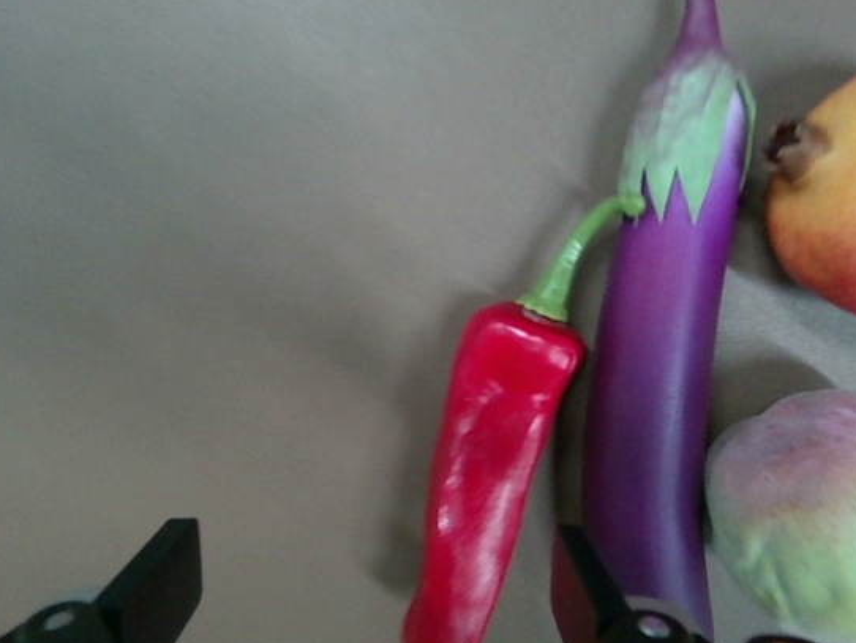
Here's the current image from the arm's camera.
1. From the camera's view, which side of the purple eggplant should you push, left or right, to slide it toward the red pepper @ x=521, y=354?
A: right
B: left
A
2. If we want the red pepper @ x=521, y=354 and the purple eggplant less likely to touch, which way should the purple eggplant be nudged sideways in the picture, right or left?
A: left
B: right
B
3. Ranked by vertical place in the image, with rank 1 nearest the top edge, which of the red pepper @ x=521, y=354 or the purple eggplant has the higher-numbered rank?
A: the purple eggplant
B: the red pepper
B
4. If the photo is cropped starting at the upper edge, would the red pepper @ x=521, y=354 be removed before the purple eggplant?
A: no
B: yes
A
